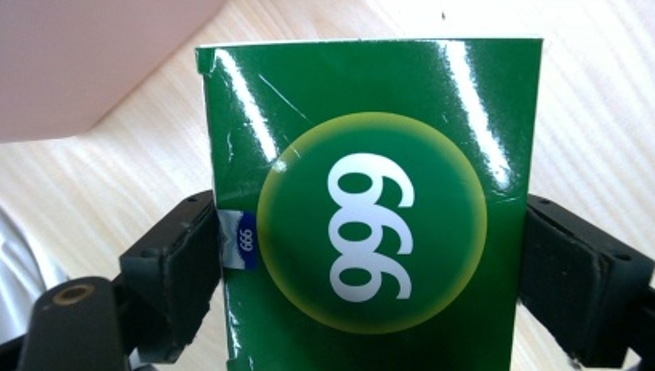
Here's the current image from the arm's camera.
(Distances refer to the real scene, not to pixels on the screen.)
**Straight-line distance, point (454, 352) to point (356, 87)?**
6.9 centimetres

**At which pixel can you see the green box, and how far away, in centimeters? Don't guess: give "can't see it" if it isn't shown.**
(369, 210), 8.0 centimetres

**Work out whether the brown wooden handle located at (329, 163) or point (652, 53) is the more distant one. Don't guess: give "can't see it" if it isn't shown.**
can't see it

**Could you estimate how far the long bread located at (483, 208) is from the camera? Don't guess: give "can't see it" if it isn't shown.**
can't see it

